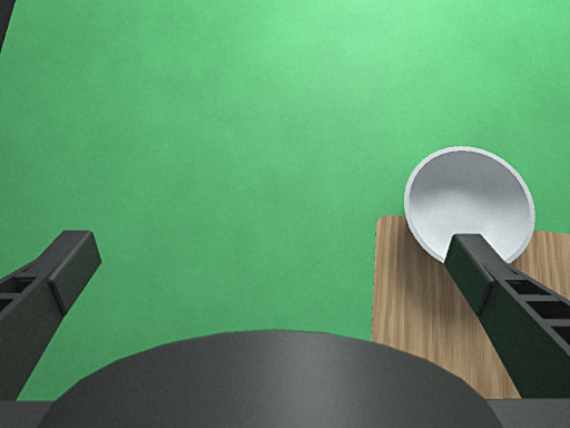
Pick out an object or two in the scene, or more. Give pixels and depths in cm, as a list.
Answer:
- bowl [469,202]: 24.5 cm

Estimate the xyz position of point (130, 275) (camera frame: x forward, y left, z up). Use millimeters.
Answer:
(238, 103, -41)

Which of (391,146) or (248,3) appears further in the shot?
(248,3)

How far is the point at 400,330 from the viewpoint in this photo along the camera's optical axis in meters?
0.229

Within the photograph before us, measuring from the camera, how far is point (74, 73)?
10.84 inches

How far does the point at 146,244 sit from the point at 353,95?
0.185 m

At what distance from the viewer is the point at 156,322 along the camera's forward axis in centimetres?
23.0

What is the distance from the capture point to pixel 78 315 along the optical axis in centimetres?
23.1

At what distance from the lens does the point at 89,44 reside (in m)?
0.282

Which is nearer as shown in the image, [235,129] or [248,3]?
[235,129]

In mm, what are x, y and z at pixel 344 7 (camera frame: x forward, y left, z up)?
(290, -48, 168)

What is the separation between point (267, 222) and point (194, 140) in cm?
8.2

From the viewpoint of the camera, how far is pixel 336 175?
255 mm

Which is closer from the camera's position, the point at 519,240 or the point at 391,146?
the point at 519,240

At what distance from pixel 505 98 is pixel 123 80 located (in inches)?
11.47

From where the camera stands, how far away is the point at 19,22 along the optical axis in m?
0.287

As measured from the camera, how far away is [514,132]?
10.36 inches

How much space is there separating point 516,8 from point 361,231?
0.228m
